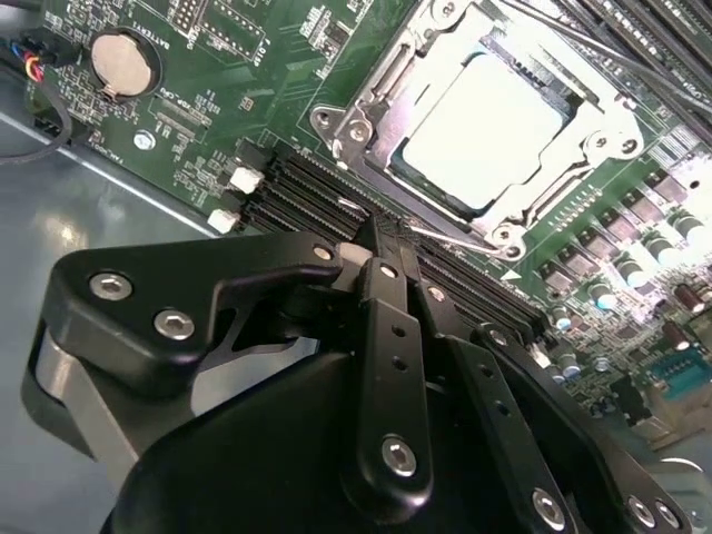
Prompt: Which is at a greater distance from the camera, the surface at (560, 263) or the surface at (340, 51)?
(a) the surface at (340, 51)
(b) the surface at (560, 263)
Response: (b)

Prompt: depth from camera for the closed cpu cover at (368, 112)
(a) 58cm
(b) 15cm
(c) 30cm
(d) 8cm
Response: (b)

Prompt: Tell me how far into the scene the surface at (50, 175) sits, measured from the camera.
(a) 15cm
(b) 92cm
(c) 51cm
(d) 28cm
Response: (a)

Prompt: nearer the camera? the surface at (142, 373) or the surface at (364, 186)
(a) the surface at (142, 373)
(b) the surface at (364, 186)
Response: (a)

Prompt: In this picture, how far from the camera is the surface at (589, 361)?
(a) 91cm
(b) 44cm
(c) 22cm
Response: (c)

